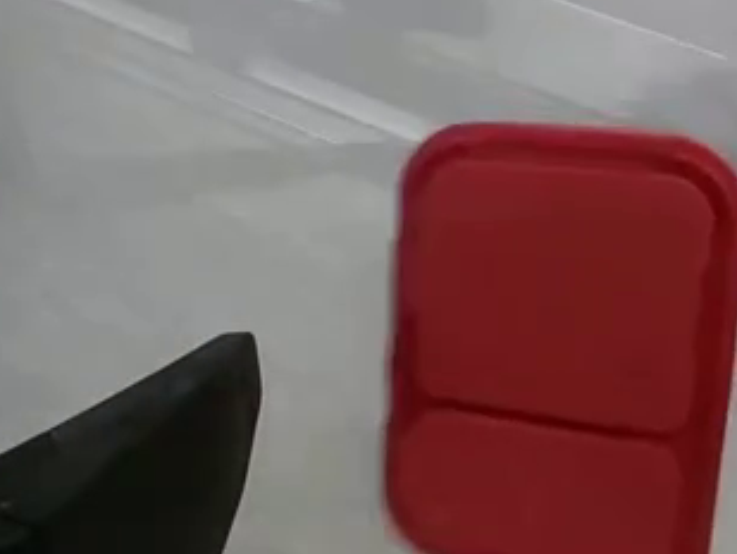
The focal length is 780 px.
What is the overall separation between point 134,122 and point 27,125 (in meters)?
0.04

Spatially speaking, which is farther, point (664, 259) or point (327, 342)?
point (327, 342)

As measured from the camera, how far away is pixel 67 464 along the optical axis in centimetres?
7.0

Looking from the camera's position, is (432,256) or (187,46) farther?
(187,46)

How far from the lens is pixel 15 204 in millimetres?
252

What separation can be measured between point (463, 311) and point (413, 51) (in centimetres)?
10.4

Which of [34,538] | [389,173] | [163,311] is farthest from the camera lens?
[163,311]

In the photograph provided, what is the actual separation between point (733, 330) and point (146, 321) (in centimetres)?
18.1

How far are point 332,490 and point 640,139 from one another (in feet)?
0.51

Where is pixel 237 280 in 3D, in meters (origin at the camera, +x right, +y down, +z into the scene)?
(-0.037, 0.001, 0.226)

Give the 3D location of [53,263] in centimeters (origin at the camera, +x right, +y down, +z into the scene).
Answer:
(-9.7, -0.5, 25.0)

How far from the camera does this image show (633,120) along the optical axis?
0.576 ft

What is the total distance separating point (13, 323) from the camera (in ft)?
0.86

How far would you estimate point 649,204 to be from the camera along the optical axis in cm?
10.0

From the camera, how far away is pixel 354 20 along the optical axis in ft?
0.65

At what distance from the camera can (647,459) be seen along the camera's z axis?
107 millimetres

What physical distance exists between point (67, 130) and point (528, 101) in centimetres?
14.0

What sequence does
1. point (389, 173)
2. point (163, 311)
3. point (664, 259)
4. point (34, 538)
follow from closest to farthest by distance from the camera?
point (34, 538), point (664, 259), point (389, 173), point (163, 311)

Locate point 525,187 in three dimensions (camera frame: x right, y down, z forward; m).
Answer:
(0.022, -0.012, 0.104)

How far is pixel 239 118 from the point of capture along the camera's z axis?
8.48 inches

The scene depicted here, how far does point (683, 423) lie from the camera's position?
10.4cm
